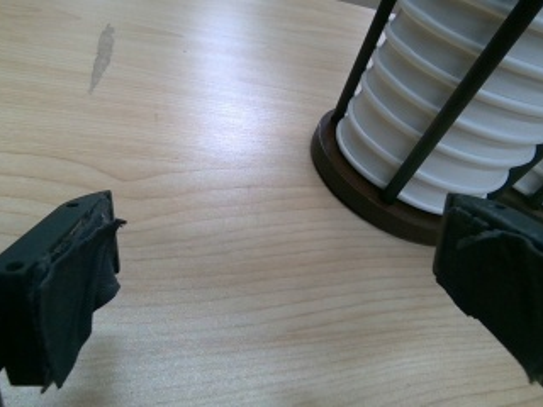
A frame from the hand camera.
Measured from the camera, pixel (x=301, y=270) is 154 mm away.
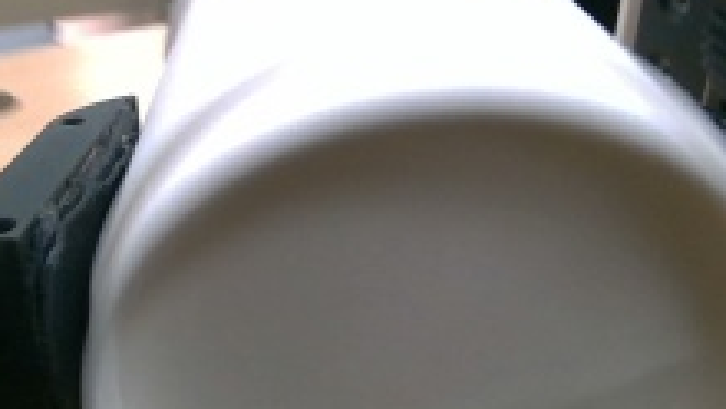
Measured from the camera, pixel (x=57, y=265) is 76 mm away.
